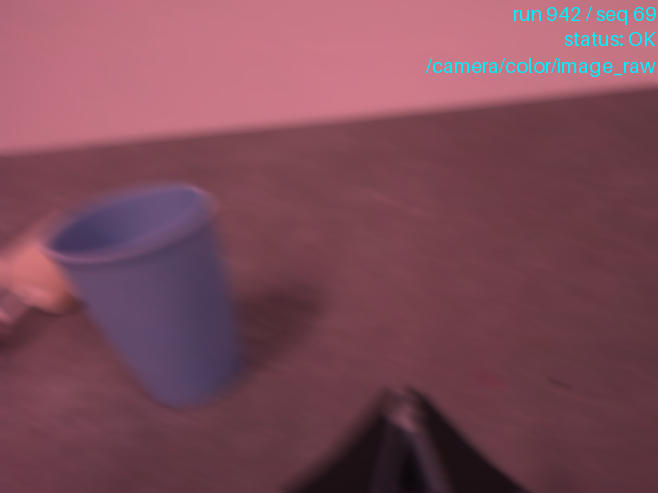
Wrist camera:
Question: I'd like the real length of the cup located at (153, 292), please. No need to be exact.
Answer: Around 122 millimetres

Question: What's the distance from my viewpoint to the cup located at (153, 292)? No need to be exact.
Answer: Around 266 millimetres

